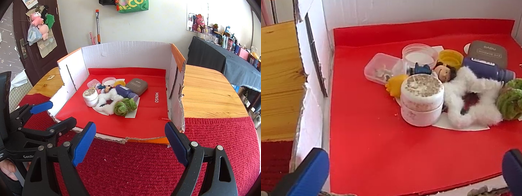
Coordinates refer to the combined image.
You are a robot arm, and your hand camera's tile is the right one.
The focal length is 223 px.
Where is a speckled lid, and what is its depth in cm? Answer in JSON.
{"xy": [422, 99], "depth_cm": 16.6}
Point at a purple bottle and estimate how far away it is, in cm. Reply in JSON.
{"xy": [488, 73], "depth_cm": 20.9}
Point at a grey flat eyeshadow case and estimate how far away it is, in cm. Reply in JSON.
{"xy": [488, 53], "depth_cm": 24.3}
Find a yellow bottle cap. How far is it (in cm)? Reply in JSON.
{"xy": [450, 57], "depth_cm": 25.3}
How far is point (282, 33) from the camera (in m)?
0.32
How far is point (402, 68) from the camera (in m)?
0.22
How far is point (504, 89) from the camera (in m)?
0.19
